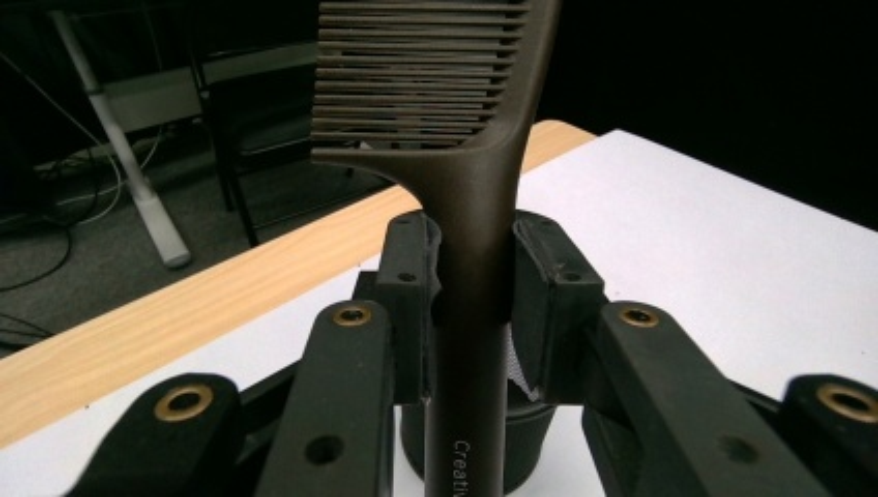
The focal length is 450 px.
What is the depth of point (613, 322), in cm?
7.1
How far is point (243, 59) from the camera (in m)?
1.428
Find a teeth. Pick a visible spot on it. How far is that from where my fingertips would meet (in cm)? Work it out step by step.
Where the fingertips would meet: at (479, 256), depth ≈ 11.2 cm
Teeth: at (415, 59), depth ≈ 9.7 cm
Forward = object depth − fingertip depth = 9.7 − 11.2 = -1.5 cm
Right of the fingertips ≈ -1.5 cm
Down from the fingertips ≈ -4.3 cm
Total distance = √(forward² + right² + down²) = √((-1.5)² + (-1.5)² + (-4.3)²) = 4.8 cm
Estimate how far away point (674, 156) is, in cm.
53.2
